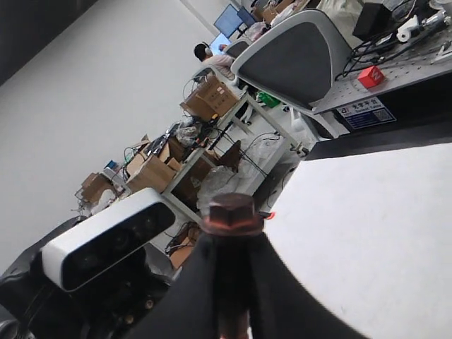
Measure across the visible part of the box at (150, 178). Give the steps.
Actual size ~ 21.0 cm
Opposite edges: (139, 169), (164, 190)
Size in the image = sqrt((164 - 139)**2 + (190 - 169)**2) = 33 px
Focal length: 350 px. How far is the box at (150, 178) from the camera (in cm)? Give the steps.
Distance from the camera = focal length * actual size / size in the image = 350 * 21.0 / 33 = 222.7 cm
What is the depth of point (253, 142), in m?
3.072
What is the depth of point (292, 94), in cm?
140.8
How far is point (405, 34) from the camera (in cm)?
66.0
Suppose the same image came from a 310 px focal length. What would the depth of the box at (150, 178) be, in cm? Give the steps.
Distance from the camera = focal length * actual size / size in the image = 310 * 21.0 / 33 = 197.3 cm
